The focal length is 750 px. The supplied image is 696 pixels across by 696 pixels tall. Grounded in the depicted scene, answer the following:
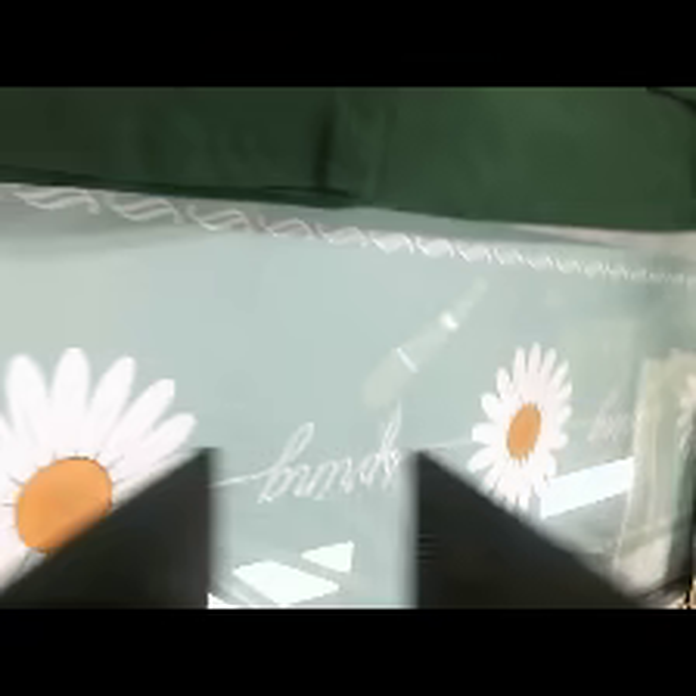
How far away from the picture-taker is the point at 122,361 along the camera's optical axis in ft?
0.941

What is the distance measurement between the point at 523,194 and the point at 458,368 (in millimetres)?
106

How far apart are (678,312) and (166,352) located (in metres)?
0.485

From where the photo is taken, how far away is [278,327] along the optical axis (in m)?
0.336

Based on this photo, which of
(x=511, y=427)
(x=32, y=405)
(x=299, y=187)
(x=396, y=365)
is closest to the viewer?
(x=32, y=405)

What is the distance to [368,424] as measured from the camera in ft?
1.273

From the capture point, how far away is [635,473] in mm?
622

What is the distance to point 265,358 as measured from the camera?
13.15 inches

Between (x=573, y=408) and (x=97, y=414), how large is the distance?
1.187ft

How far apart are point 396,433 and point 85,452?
17.8cm

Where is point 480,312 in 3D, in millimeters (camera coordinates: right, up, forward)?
(91, 28, 436)

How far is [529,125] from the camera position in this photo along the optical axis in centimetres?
41.8

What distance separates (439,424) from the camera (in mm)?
429

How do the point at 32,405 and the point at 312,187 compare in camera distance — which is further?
the point at 312,187

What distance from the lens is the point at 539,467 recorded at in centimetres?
51.3

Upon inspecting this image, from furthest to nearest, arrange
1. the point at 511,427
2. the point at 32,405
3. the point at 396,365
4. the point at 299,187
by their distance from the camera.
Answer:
the point at 511,427 → the point at 396,365 → the point at 299,187 → the point at 32,405

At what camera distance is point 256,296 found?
32.4 centimetres

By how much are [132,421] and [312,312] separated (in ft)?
0.328

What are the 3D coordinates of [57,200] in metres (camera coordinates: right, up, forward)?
(-0.093, 0.055, 0.259)

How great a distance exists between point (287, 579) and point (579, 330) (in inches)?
10.94

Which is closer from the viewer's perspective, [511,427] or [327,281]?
[327,281]

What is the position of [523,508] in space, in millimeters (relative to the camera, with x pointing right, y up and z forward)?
(136, -101, 509)
